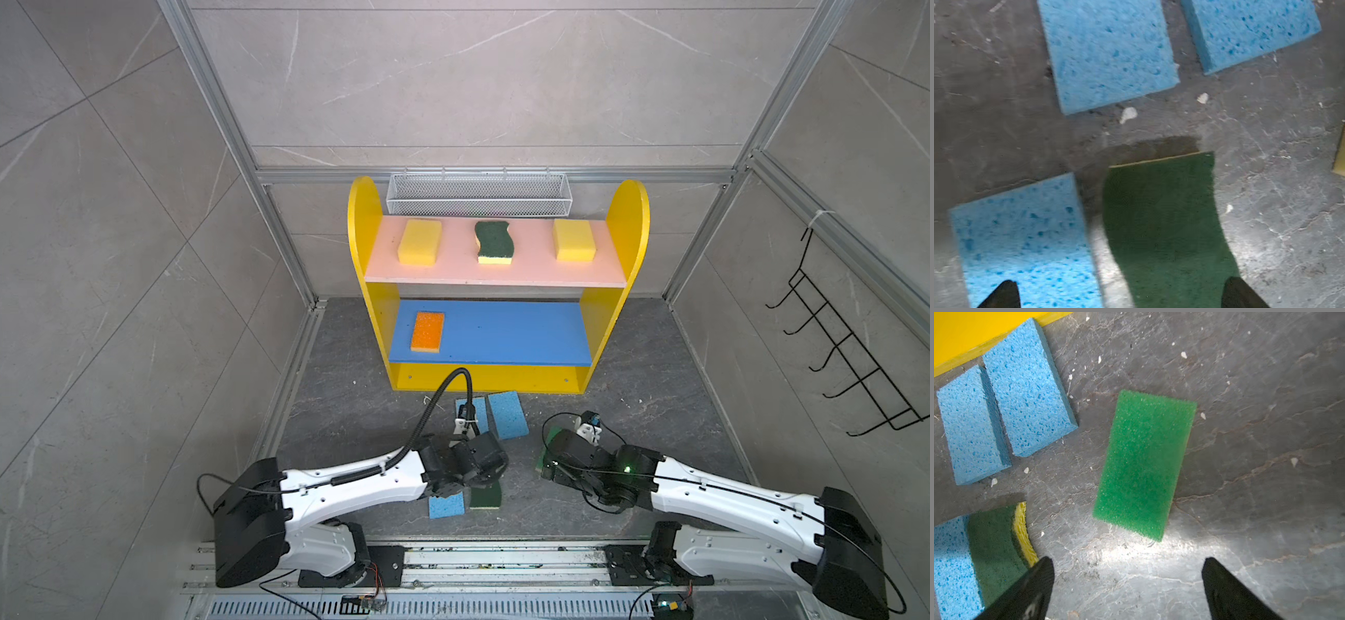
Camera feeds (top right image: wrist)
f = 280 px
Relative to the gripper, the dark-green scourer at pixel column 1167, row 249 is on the right.
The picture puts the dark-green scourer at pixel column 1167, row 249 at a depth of 158 millimetres.
